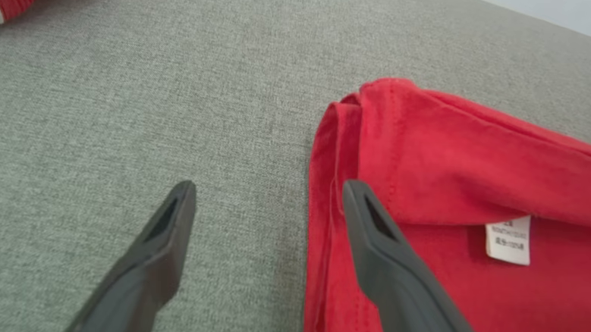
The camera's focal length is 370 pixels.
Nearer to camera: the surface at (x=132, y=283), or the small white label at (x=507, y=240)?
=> The surface at (x=132, y=283) is the nearer one.
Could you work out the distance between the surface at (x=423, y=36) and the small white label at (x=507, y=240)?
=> Around 15.9 centimetres, point to point.
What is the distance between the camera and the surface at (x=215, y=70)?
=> Estimated at 17.8 centimetres.
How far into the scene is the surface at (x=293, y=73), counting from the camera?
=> Maybe 19.2 centimetres.
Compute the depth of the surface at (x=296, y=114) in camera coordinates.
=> 17.5 centimetres from the camera.
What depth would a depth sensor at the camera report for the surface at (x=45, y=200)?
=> I'd say 12.1 centimetres.
